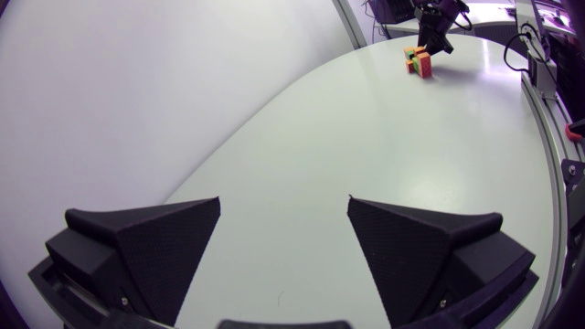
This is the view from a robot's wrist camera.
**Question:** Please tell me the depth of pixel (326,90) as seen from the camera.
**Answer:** Close to 0.649m.

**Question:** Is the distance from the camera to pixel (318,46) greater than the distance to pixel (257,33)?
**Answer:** Yes.

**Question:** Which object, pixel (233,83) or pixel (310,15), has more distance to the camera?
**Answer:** That would be pixel (310,15).

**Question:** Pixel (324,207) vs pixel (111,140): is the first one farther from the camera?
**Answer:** No.

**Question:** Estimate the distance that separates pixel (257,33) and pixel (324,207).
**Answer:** Roughly 0.781m in a straight line.

